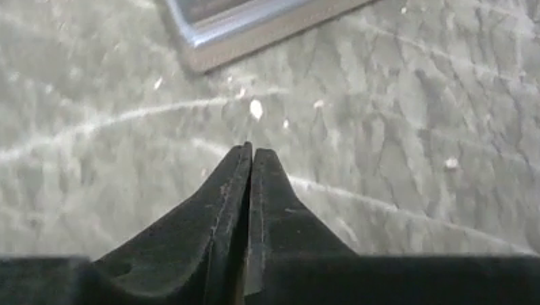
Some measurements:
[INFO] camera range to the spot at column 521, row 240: 28.4cm
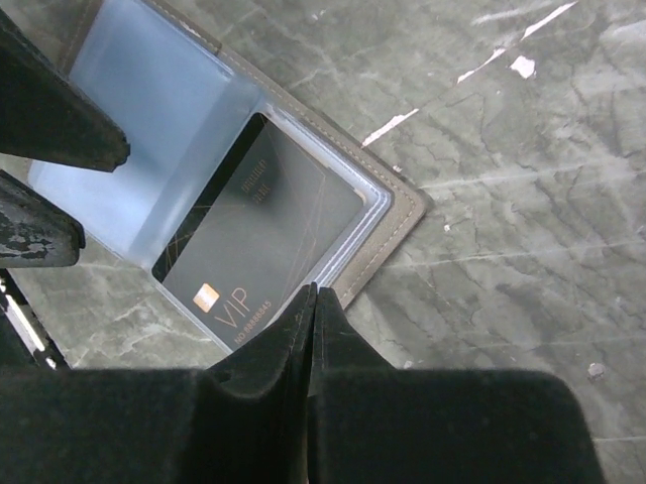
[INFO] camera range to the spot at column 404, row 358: 17.8cm
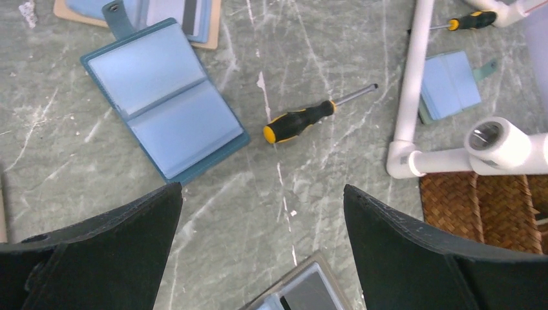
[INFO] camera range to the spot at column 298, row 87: 36.0cm
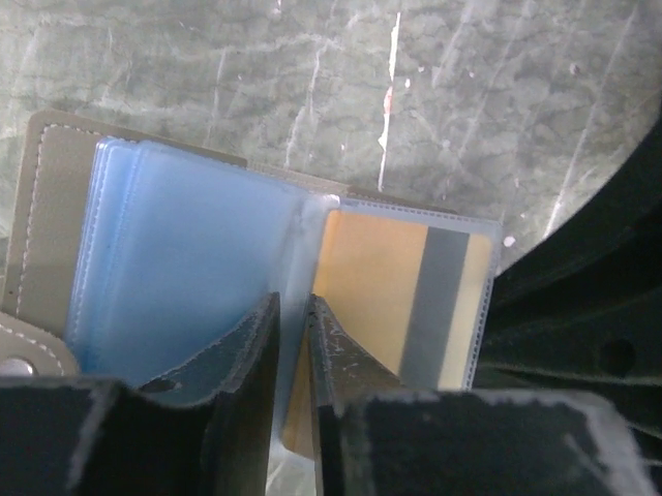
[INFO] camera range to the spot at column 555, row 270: 12.2cm
